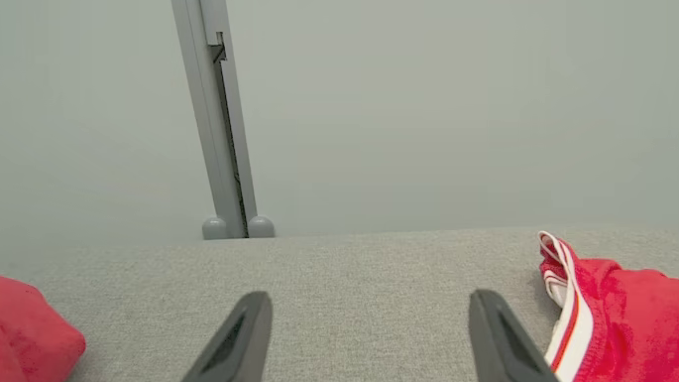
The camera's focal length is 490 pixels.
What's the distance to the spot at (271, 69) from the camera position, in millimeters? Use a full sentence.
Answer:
The spot at (271, 69) lies at roughly 708 mm from the camera.
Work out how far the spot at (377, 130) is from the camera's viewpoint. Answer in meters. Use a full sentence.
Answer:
The camera sees the spot at (377, 130) at a depth of 0.737 m.
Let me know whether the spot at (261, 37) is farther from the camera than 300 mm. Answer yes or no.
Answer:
Yes
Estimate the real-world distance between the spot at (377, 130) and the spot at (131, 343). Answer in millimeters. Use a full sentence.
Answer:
As the crow flies, the spot at (377, 130) to the spot at (131, 343) is 516 mm.
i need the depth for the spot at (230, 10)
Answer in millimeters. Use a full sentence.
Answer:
The camera is separated from the spot at (230, 10) by 682 mm.
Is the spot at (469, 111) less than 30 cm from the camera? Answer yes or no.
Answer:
No
